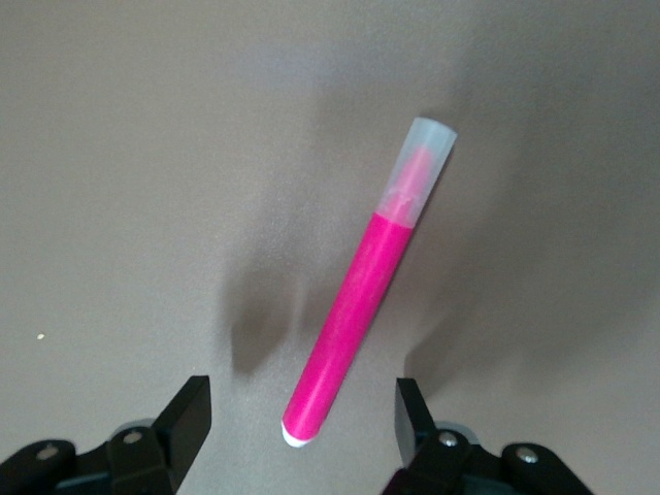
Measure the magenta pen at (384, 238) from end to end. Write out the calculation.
Physical size ≈ 13.5 cm
Edges: (290, 444), (438, 123)
Apparent size = √((438 − 290)² + (444 − 123)²) = 353 px
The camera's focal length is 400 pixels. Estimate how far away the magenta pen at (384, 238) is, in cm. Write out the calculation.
Depth = focal length × physical size / apparent size = 400 × 13.5 / 353 = 15.3 cm
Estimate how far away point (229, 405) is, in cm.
17.5
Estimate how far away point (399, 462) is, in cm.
16.5
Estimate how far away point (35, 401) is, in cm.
19.3
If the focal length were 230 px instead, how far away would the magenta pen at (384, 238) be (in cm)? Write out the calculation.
Depth = focal length × physical size / apparent size = 230 × 13.5 / 353 = 8.8 cm
